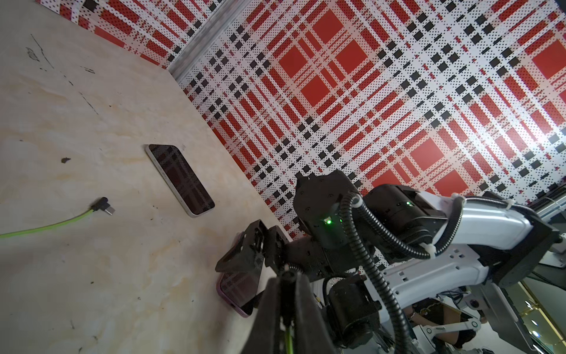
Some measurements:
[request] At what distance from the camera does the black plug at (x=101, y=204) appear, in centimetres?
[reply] About 23.2 cm
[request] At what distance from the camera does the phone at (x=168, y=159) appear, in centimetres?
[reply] About 37.4 cm
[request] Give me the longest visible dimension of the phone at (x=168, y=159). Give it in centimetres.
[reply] About 14.9 cm
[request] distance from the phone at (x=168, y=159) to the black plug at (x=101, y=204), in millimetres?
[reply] About 154 mm
